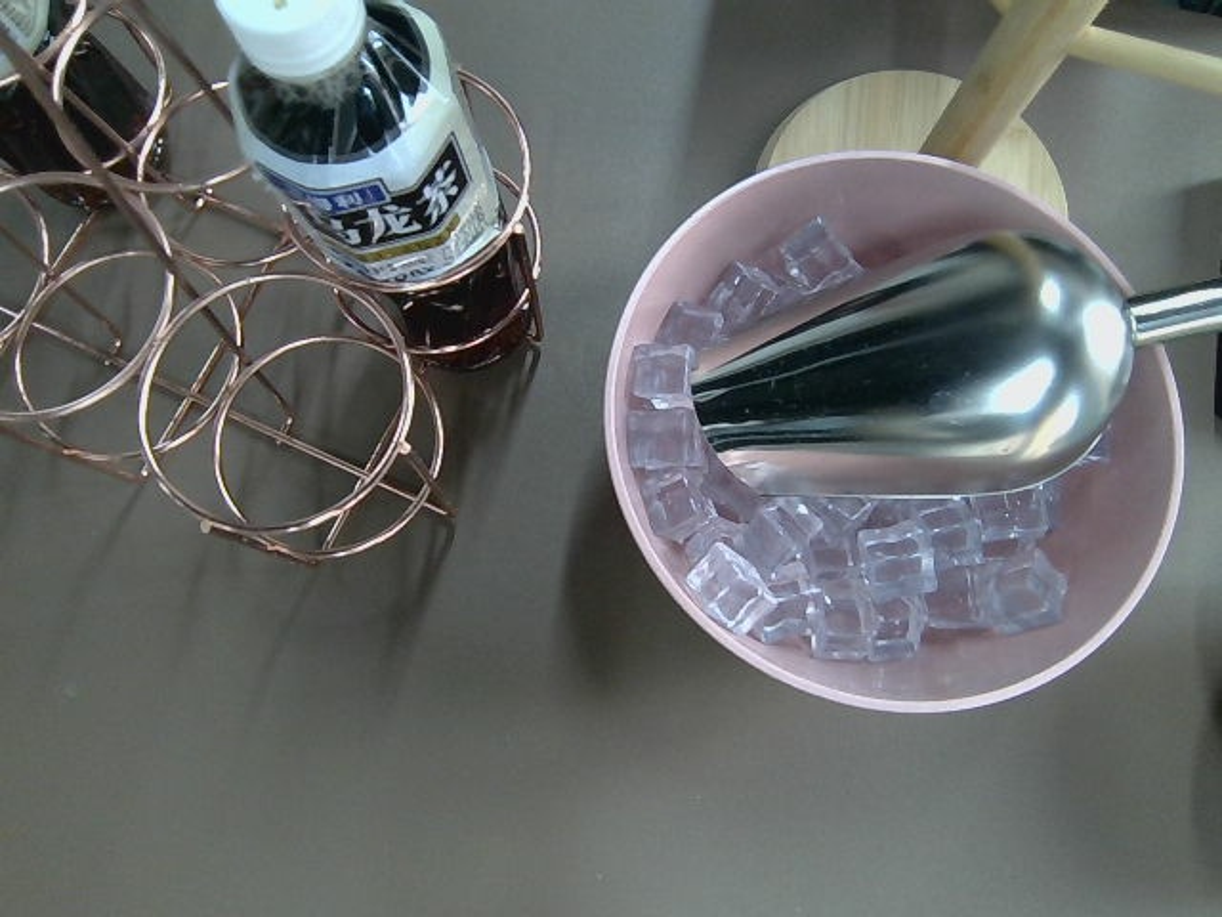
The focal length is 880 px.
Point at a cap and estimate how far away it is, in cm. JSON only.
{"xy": [294, 39], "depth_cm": 19.8}
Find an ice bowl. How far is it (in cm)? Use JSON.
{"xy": [892, 205], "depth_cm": 34.4}
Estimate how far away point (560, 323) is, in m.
0.411
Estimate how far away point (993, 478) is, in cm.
30.5
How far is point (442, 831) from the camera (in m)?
0.360
